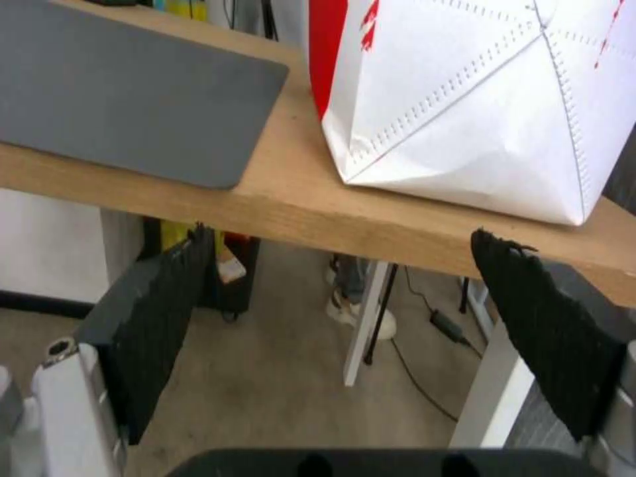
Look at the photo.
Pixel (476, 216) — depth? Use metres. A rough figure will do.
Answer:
about 0.23 m
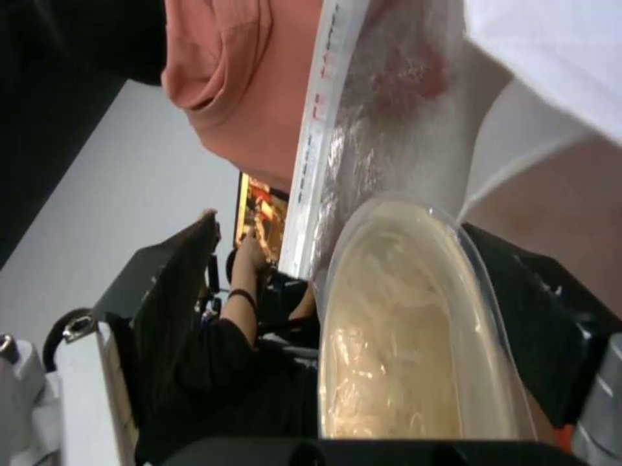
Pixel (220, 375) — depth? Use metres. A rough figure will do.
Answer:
about 0.73 m
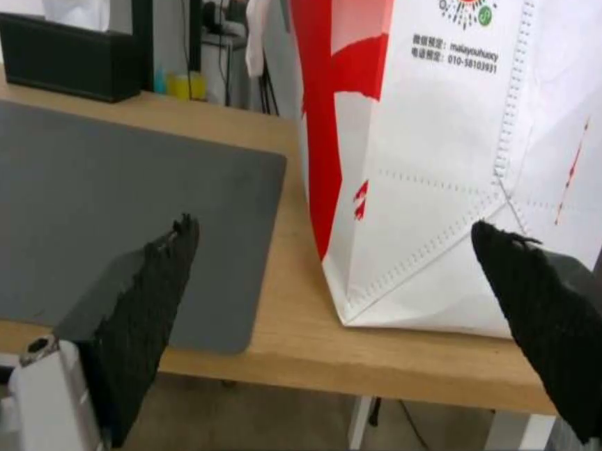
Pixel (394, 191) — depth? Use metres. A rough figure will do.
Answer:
about 0.24 m
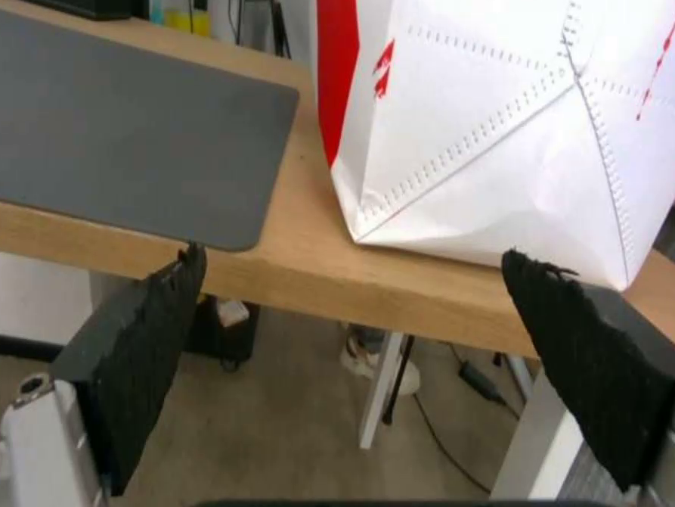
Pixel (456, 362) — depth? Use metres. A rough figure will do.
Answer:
about 1.46 m
